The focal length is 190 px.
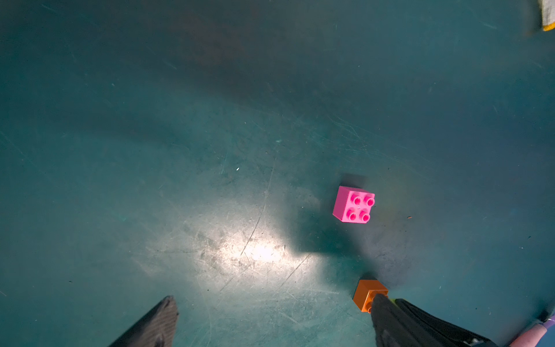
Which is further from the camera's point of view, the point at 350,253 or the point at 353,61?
the point at 350,253

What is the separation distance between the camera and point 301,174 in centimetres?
19.5

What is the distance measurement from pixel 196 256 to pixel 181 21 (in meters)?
0.184

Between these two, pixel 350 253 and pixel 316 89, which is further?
pixel 350 253

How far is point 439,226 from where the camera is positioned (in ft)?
0.890

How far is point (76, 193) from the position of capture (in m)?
0.151

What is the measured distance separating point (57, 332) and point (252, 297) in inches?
7.05

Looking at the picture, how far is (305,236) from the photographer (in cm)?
21.7

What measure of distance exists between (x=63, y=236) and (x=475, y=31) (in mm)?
426

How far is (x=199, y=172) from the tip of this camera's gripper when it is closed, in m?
0.114

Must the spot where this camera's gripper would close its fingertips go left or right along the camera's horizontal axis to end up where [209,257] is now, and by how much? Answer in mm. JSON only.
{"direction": "left", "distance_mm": 66}

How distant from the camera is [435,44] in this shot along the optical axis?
194mm

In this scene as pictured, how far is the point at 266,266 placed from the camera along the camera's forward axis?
0.702 feet

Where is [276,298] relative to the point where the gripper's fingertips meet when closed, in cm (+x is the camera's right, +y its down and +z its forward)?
(0.1, 8.2, 13.5)

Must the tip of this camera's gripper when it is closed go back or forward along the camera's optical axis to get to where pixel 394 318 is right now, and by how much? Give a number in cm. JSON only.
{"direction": "back", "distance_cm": 2.1}

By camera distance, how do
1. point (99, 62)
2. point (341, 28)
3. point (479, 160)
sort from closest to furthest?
point (99, 62)
point (341, 28)
point (479, 160)

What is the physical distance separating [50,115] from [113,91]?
0.044 m

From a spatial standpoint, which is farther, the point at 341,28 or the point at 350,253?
the point at 350,253

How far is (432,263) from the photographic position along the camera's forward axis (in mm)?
289

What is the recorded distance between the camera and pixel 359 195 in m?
0.198

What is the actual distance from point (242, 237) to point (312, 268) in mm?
96

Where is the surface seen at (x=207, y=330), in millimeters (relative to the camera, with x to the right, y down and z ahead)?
(-76, 159, 218)

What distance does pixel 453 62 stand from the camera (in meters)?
0.204

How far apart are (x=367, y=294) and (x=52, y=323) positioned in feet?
1.066

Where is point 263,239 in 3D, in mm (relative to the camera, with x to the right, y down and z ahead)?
(-12, 60, 204)

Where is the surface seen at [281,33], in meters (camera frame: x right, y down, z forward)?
(0.005, -0.110, 0.157)

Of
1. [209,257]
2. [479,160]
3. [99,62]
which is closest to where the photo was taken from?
[99,62]
